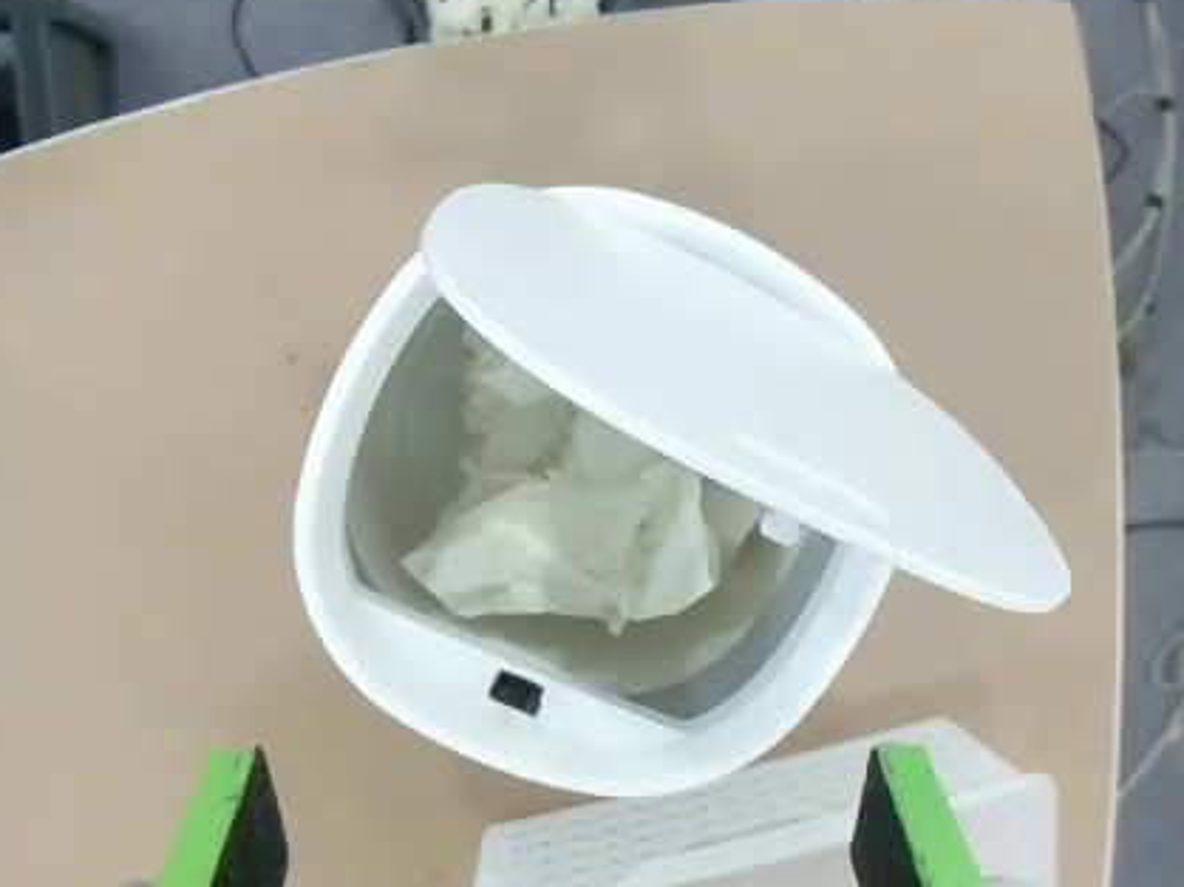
Between the round white bin and the paper located at x=570, y=517, which is further from where the shot was taken?
A. the round white bin B. the paper
Answer: B
Width across the round white bin, please.
A. 9.4 cm B. 13.4 cm
Answer: B
Give me the range from the camera to the lid located at x=678, y=352.
A. 20.6 cm B. 12.9 cm C. 8.1 cm
Answer: B
Length of the straight line joining the paper located at x=570, y=517 and the round white bin located at x=616, y=290?
A. 9.3 cm B. 14.3 cm
Answer: B
